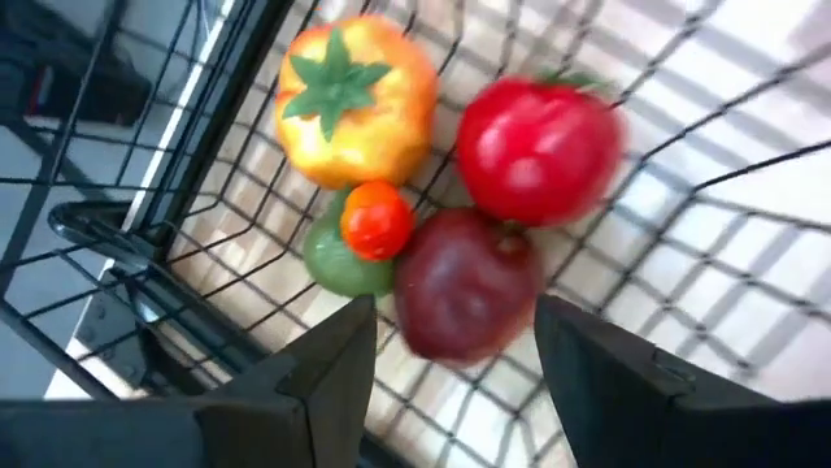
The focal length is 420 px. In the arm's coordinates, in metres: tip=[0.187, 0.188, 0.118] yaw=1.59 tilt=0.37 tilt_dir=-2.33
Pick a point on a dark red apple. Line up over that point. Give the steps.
Dark red apple: pixel (469, 265)
Where the gripper would land: (488, 269)
Error right in the image ~ -0.008 m
Error up in the image ~ 0.001 m
Image right, in the arm's axes = (cos(yaw), sin(yaw)) = (cos(1.59), sin(1.59)) = (-0.019, 1.000)
Image up, in the arm's axes = (-sin(yaw), cos(yaw)) = (-1.000, -0.019)
Move = error right * image right + error up * image up = -0.008 * (-0.019, 1.000) + 0.001 * (-1.000, -0.019) = (-0.001, -0.008) m
Goal = tip + move = (0.187, 0.188) + (-0.001, -0.008) = (0.186, 0.180) m
Distance to move = sqrt((-0.001)**2 + (-0.008)**2) = 0.008 m
Lined up before the move (within 0.02 m)? 0.008 < 0.02, so yes
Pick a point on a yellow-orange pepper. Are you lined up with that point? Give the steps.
Yellow-orange pepper: pixel (359, 79)
Where the gripper would land: (488, 269)
Error right in the image ~ -0.052 m
Error up in the image ~ 0.079 m
Image right, in the arm's axes = (cos(yaw), sin(yaw)) = (cos(1.59), sin(1.59)) = (-0.019, 1.000)
Image up, in the arm's axes = (-sin(yaw), cos(yaw)) = (-1.000, -0.019)
Move = error right * image right + error up * image up = -0.052 * (-0.019, 1.000) + 0.079 * (-1.000, -0.019) = (-0.078, -0.054) m
Goal = tip + move = (0.187, 0.188) + (-0.078, -0.054) = (0.109, 0.134) m
Distance to move = sqrt((-0.078)**2 + (-0.054)**2) = 0.095 m
Lined up (within 0.02 m)? 0.095 >= 0.02, so no
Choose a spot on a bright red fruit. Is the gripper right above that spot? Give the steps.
Bright red fruit: pixel (540, 131)
Where the gripper would land: (488, 269)
Error right in the image ~ 0.020 m
Error up in the image ~ 0.054 m
Image right, in the arm's axes = (cos(yaw), sin(yaw)) = (cos(1.59), sin(1.59)) = (-0.019, 1.000)
Image up, in the arm's axes = (-sin(yaw), cos(yaw)) = (-1.000, -0.019)
Move = error right * image right + error up * image up = 0.020 * (-0.019, 1.000) + 0.054 * (-1.000, -0.019) = (-0.054, 0.019) m
Goal = tip + move = (0.187, 0.188) + (-0.054, 0.019) = (0.133, 0.207) m
Distance to move = sqrt((-0.054)**2 + 0.019**2) = 0.057 m
Lined up (within 0.02 m)? 0.057 >= 0.02, so no
